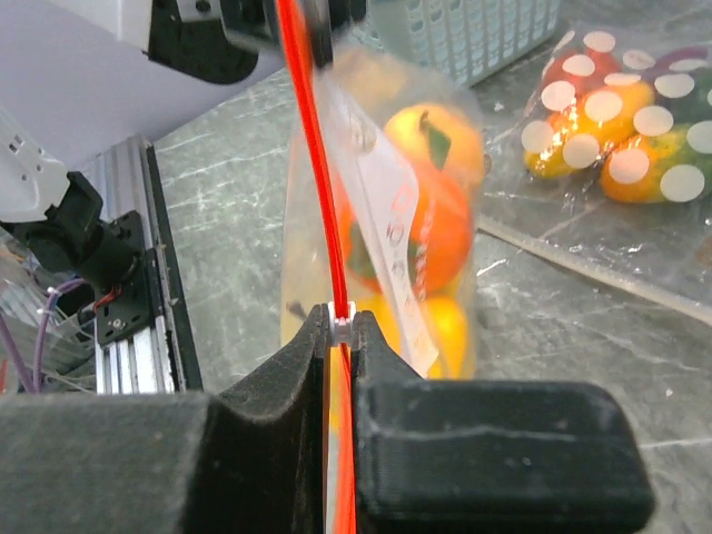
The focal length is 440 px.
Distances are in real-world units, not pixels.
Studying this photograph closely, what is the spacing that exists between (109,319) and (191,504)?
55.8 centimetres

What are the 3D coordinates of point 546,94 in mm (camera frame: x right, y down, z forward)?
(171, -159, 407)

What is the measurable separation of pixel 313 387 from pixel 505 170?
0.422m

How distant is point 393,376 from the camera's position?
8.5 cm

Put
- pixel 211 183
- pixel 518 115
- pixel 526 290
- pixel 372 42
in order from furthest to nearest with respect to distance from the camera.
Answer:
1. pixel 211 183
2. pixel 518 115
3. pixel 372 42
4. pixel 526 290

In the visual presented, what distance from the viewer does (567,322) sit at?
0.362 meters

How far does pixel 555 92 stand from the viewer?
0.403 metres

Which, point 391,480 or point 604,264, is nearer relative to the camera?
point 391,480

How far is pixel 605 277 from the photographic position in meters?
0.365

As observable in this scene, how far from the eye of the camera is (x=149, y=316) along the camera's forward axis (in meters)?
0.495

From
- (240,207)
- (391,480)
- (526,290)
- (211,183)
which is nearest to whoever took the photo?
(391,480)

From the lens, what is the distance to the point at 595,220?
392 millimetres

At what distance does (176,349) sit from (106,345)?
9.2 centimetres

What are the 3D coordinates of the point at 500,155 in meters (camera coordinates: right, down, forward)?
(0.145, -0.116, 0.467)

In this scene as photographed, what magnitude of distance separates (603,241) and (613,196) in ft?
0.135

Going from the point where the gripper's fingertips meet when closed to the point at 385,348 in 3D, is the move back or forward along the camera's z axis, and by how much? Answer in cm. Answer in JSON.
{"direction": "back", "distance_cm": 4.6}

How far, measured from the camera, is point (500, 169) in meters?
0.459

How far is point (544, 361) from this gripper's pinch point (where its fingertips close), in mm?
258

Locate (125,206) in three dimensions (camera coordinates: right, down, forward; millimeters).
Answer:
(-347, -83, 630)

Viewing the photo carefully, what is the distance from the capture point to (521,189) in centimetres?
43.4

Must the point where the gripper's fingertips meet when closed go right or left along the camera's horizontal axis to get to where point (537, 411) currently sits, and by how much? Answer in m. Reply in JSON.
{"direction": "right", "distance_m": 0.016}

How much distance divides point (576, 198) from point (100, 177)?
2.248ft

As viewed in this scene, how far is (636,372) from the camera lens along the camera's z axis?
32.7 centimetres

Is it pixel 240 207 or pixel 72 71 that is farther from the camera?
pixel 72 71

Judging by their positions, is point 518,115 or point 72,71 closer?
point 518,115

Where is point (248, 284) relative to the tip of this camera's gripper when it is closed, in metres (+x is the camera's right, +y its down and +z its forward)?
(-0.126, 0.006, 0.337)

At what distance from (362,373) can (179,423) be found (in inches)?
2.26
